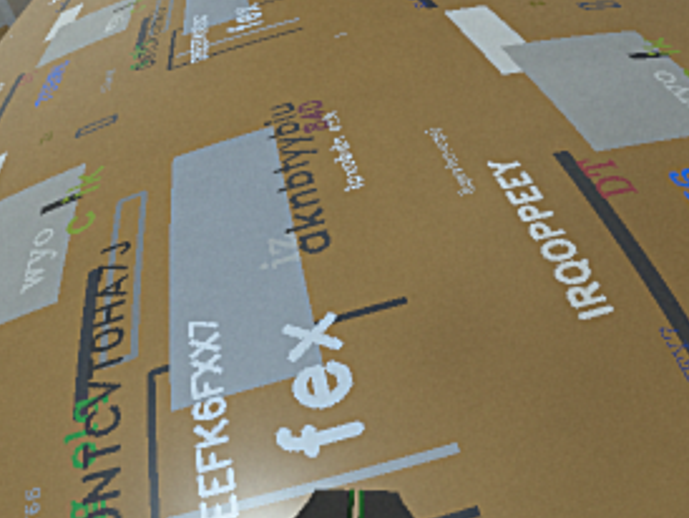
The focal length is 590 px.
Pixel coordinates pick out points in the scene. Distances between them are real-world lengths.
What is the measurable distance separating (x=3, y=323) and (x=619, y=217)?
0.955ft

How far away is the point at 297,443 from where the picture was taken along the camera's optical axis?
18.6 cm

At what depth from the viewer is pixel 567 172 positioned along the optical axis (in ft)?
0.841

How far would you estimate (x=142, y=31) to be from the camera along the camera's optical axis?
1.658 ft

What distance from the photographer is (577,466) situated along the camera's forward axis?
16.2cm

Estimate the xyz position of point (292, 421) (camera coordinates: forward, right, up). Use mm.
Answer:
(192, -18, -54)

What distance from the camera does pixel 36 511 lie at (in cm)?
18.4

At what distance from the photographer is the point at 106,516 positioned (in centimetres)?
17.8

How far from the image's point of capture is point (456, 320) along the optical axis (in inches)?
8.23

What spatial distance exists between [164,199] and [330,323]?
0.131 m

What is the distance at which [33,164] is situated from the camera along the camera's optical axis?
1.213 feet

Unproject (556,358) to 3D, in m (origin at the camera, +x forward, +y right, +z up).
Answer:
(0.190, 0.073, -0.032)

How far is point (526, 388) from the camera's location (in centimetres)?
18.4

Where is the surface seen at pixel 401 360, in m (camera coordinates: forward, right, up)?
(0.201, 0.020, -0.035)
